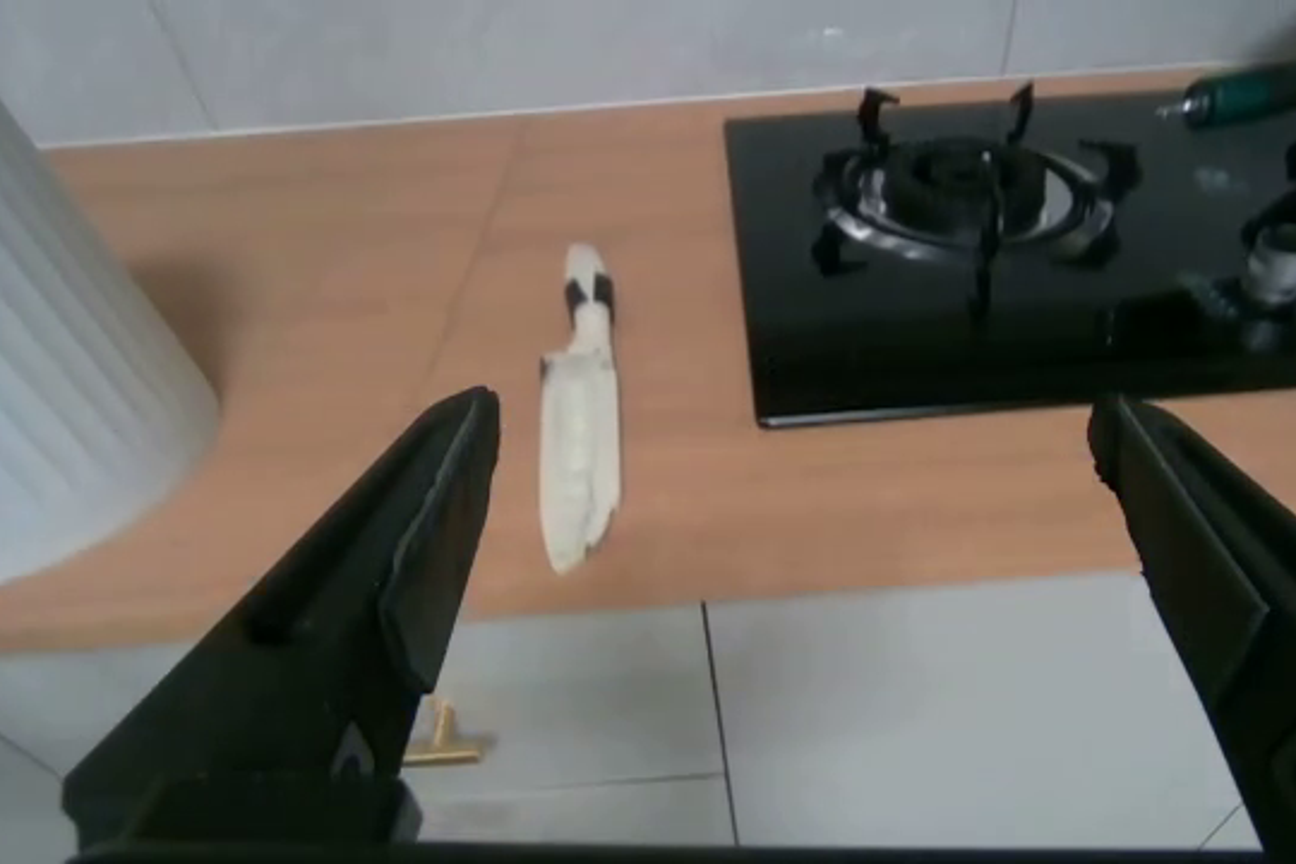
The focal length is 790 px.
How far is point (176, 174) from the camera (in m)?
0.721
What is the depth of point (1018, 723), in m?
0.570
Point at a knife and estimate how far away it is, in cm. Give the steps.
Position in the image: (579, 409)
Opposite edges: (541, 408), (618, 408)
Span in pixels = 618 - 541 = 77 px
Actual span ≈ 4.2 cm
Depth = focal length · actual span / span in pixels = 790 · 4.2 / 77 = 43.1 cm
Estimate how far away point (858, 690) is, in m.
0.509
